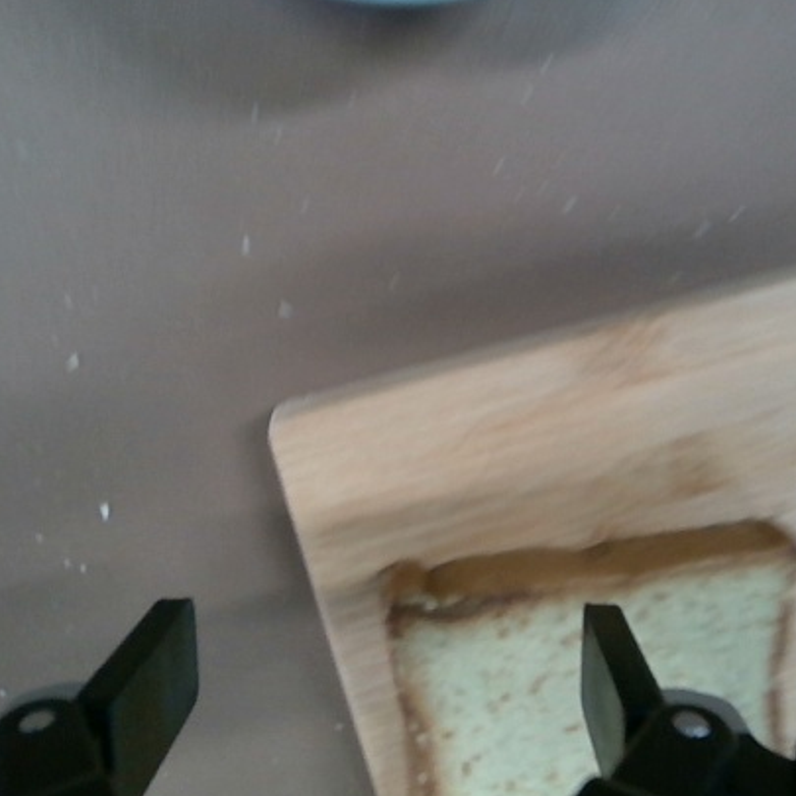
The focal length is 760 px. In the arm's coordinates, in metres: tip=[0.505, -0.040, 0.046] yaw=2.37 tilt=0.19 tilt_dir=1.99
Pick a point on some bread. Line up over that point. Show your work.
Bread: at (482, 625)
Spot straight below the gripper: (376, 547)
Error right in the image ~ 0.025 m
Error up in the image ~ -0.014 m
Image right, in the arm's axes = (cos(yaw), sin(yaw)) = (cos(2.37), sin(2.37)) = (-0.717, 0.697)
Image up, in the arm's axes = (-sin(yaw), cos(yaw)) = (-0.697, -0.717)
Move = error right * image right + error up * image up = 0.025 * (-0.717, 0.697) + (-0.014) * (-0.697, -0.717) = (-0.008, 0.027) m
New position = tip + move = (0.505, -0.040) + (-0.008, 0.027) = (0.497, -0.013) m
Length of the move = sqrt((-0.008)**2 + 0.027**2) = 0.028 m
Already lined up (within 0.02 m)? 0.028 >= 0.02, so no
